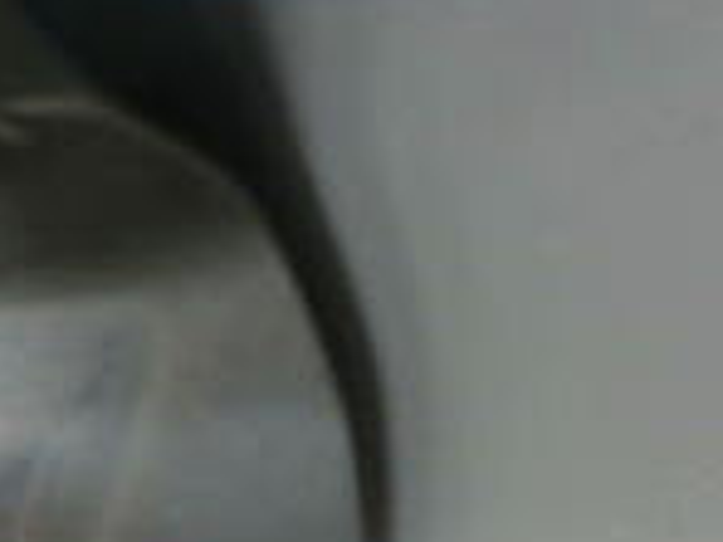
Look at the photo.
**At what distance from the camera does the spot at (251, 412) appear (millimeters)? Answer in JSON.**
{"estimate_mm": 79}

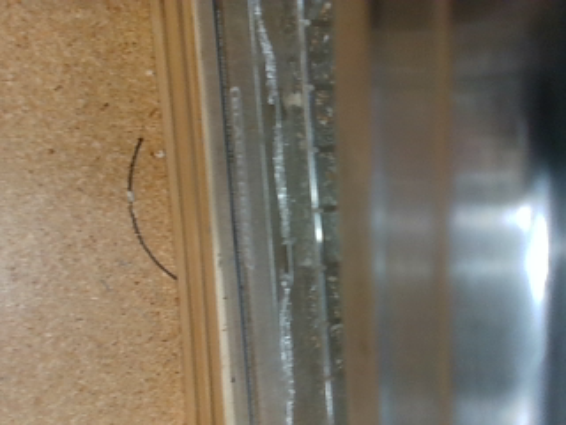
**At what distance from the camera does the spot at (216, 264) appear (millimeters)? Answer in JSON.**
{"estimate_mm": 224}

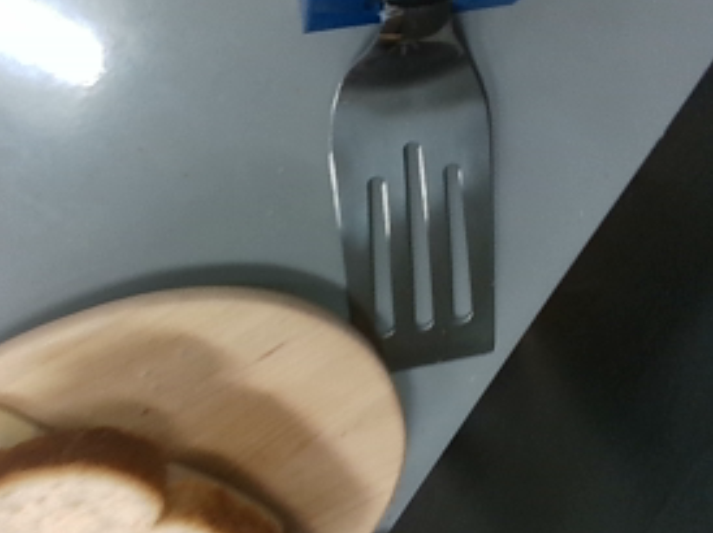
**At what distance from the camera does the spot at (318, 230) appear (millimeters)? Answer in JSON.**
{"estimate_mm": 215}

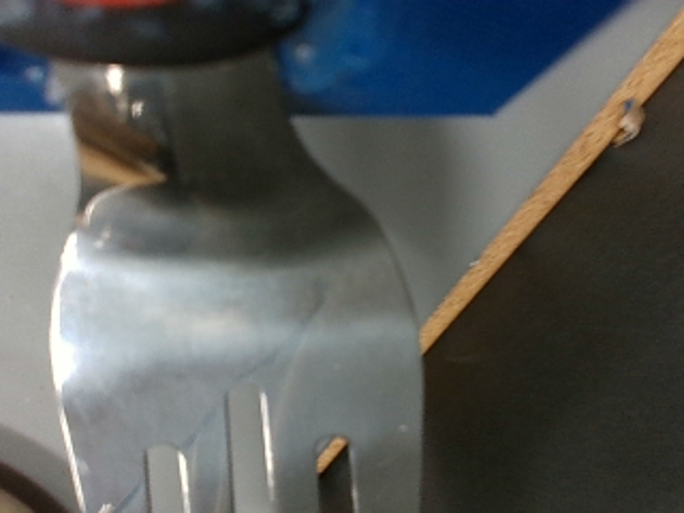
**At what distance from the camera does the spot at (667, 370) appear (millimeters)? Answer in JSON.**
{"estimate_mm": 262}

